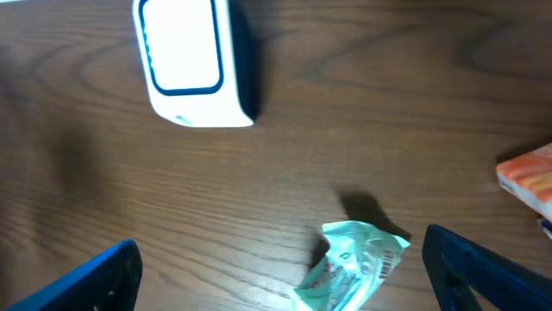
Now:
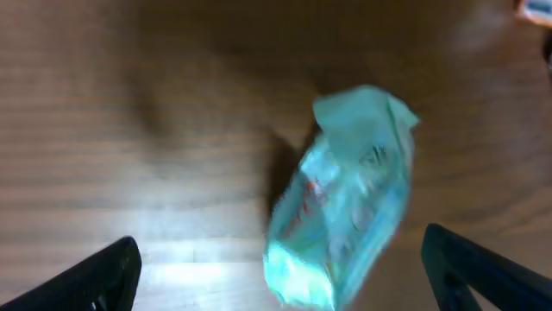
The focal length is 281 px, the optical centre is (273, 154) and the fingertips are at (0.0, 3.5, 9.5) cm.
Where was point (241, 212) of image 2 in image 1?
[293, 270]
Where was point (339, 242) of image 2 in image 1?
[332, 301]
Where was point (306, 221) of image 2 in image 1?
[321, 284]
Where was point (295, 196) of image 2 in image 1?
[319, 269]
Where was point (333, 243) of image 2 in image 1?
[330, 300]
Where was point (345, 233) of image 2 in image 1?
[333, 297]
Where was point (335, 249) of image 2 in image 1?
[329, 304]
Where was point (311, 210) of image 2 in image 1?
[325, 279]
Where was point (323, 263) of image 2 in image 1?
[317, 308]
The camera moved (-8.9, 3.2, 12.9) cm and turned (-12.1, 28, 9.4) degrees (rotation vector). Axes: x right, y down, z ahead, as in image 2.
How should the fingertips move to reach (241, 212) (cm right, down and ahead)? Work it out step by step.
Same point in image 1: (293, 270)
Lens distortion: small
Without the rotation = (293, 270) rotated by (12.1, -28, -9.4) degrees = (167, 217)
Shift in x = 167 - 241 = -74 px
Pixels from centre = 167 - 273 = -106 px
Depth = (focal length * move right - pixels from centre * move ahead) / shift = (281 * (-8.9) - (-106) * 12.9) / (-74) = (-2500.9 - (-1367.4)) / (-74) = -1133.5 / (-74) = 15.3 cm
Right of the camera = (x - centre x) * depth / focal length = (241 - 273) * 15.3 / 281 = -1.7 cm
Down from the camera = (y - centre y) * depth / focal length = (212 - 154) * 15.3 / 281 = 3.2 cm
From the fingertips = (right, down, depth) - fingertips = (-1.7, 3.2, 15.3) - (0.0, 3.5, 9.5) = (-1.7, -0.3, 5.8) cm
If I closed now, would that point be between the fingertips? no
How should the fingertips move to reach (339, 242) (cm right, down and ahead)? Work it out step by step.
Same point in image 1: (332, 301)
Lens distortion: small
Without the rotation = (332, 301) rotated by (12.1, -28, -9.4) degrees = (210, 232)
Shift in x = 210 - 339 = -129 px
Pixels from centre = 210 - 273 = -63 px
Depth = (focal length * move right - pixels from centre * move ahead) / shift = (281 * (-8.9) - (-63) * 12.9) / (-129) = (-2500.9 - (-812.7)) / (-129) = -1688.2 / (-129) = 13.1 cm
Right of the camera = (x - centre x) * depth / focal length = (339 - 273) * 13.1 / 281 = 3.1 cm
Down from the camera = (y - centre y) * depth / focal length = (242 - 154) * 13.1 / 281 = 4.1 cm
From the fingertips = (right, down, depth) - fingertips = (3.1, 4.1, 13.1) - (0.0, 3.5, 9.5) = (3.1, 0.6, 3.6) cm
If I closed now, would that point be between the fingertips? no
